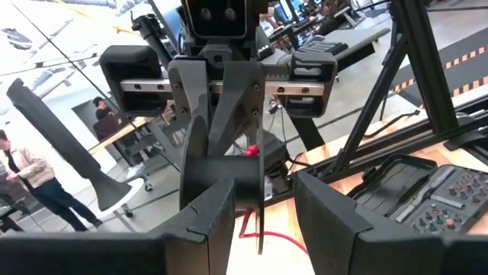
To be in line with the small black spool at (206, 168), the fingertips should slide 30 mm left.
